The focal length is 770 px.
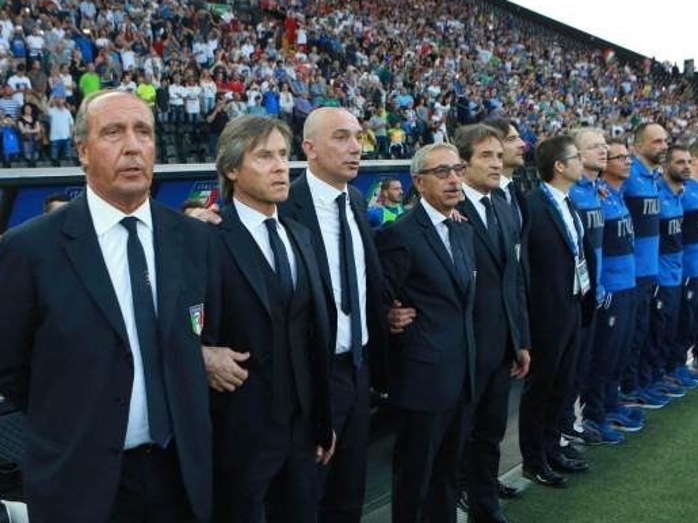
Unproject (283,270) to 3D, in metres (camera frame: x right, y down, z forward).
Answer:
(-0.23, 0.03, 2.72)

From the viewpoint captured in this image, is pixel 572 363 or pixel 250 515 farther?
pixel 572 363

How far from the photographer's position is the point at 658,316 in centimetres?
613

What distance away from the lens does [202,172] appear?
6703 mm

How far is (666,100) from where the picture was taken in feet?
106

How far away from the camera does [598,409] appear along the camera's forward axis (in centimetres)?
534

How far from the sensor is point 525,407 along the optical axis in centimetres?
466

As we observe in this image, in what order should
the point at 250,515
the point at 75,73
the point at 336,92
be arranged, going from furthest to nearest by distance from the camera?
the point at 336,92 > the point at 75,73 > the point at 250,515

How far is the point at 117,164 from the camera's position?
2036mm

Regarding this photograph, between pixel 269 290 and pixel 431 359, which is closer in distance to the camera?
pixel 269 290

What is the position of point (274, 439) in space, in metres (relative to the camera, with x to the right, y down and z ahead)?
(-0.26, 0.62, 2.68)

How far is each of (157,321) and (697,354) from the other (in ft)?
20.4

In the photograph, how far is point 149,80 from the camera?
14.1 meters

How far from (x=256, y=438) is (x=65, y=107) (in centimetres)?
986

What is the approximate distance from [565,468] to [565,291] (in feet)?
3.62

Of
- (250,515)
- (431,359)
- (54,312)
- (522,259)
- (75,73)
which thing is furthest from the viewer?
(75,73)

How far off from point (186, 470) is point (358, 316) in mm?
1115

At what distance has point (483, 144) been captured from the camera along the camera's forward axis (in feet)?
12.9

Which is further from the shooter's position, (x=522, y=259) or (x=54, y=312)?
(x=522, y=259)

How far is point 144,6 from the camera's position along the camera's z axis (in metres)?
17.1

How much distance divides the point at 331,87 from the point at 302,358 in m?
15.9

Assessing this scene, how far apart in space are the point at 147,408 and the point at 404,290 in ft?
5.18

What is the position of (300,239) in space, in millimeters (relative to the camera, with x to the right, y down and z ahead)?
(-181, -83, 2818)
